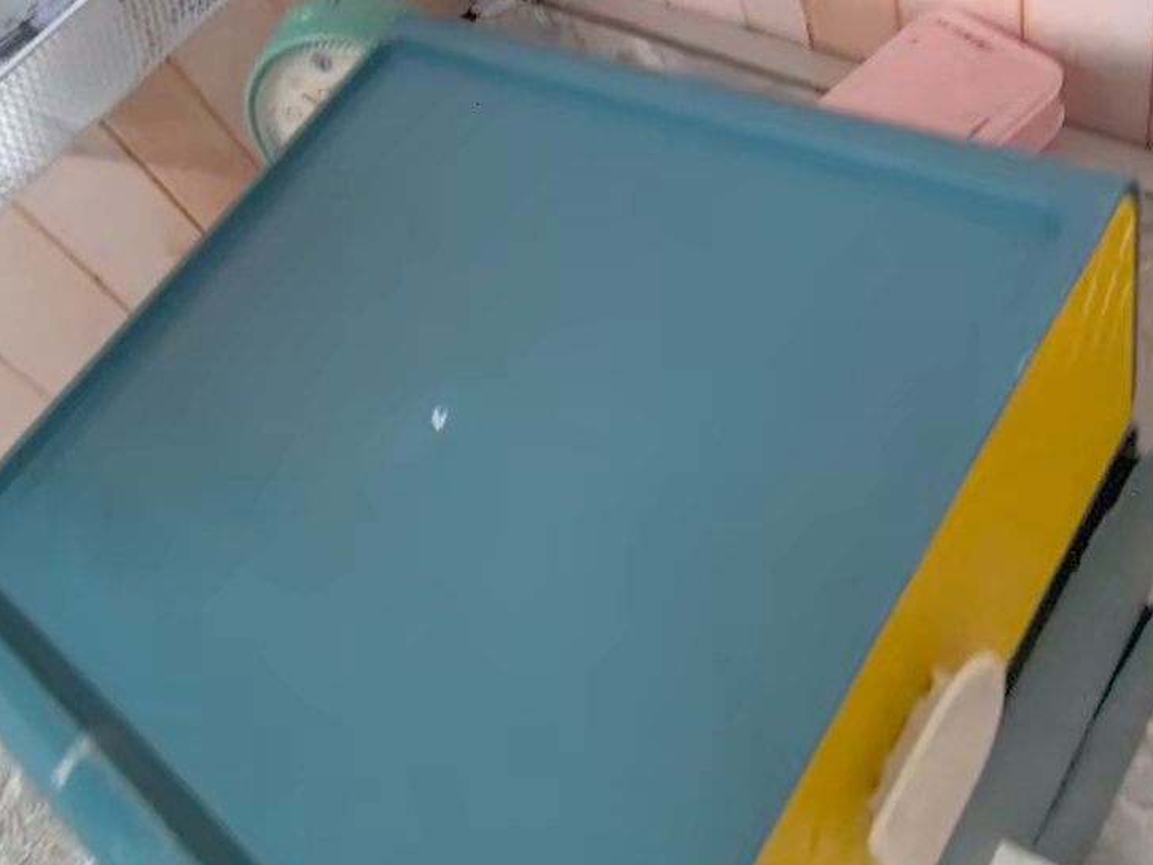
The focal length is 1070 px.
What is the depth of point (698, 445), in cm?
19.4
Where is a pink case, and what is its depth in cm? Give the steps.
Pixel: (948, 78)
Opposite edges: (871, 55), (1061, 98)
Apparent size = √((1061 - 871)² + (98 - 55)²) = 195 px
Real size ≈ 9.6 cm
Depth = focal length × real size / apparent size = 1070 × 9.6 / 195 = 52.7 cm
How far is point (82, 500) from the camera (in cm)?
23.7
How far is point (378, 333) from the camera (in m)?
0.239
